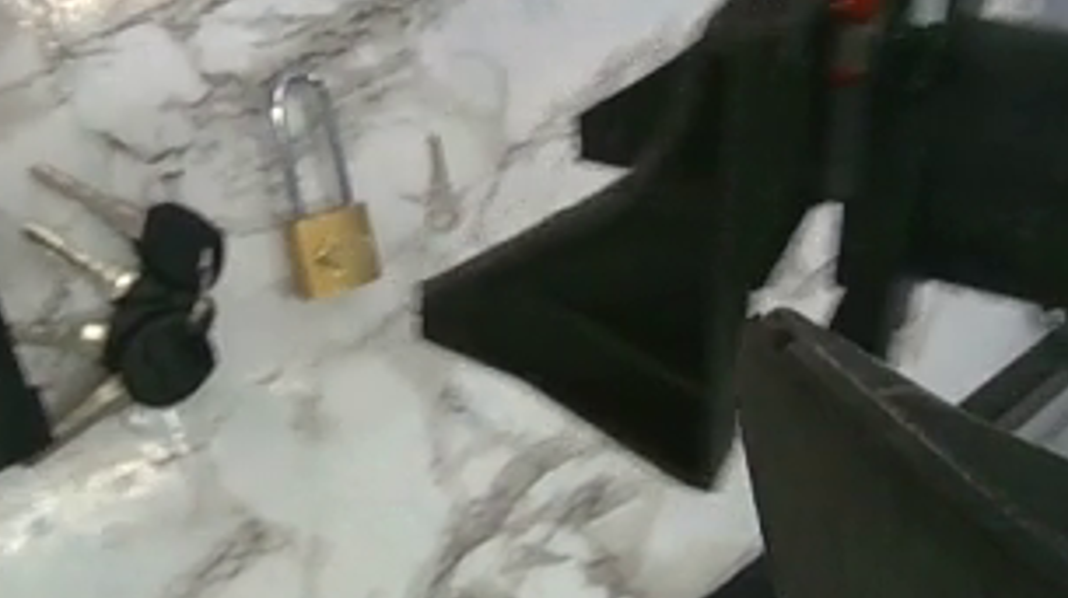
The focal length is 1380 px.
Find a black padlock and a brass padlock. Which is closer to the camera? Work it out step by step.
Black padlock: pixel (1, 424), depth ≈ 35.0 cm
Brass padlock: pixel (330, 232), depth ≈ 44.1 cm
Compare the depths: 35.0 < 44.1
Closer: black padlock
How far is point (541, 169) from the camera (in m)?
0.516
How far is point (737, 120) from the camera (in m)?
0.232
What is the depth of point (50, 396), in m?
0.388
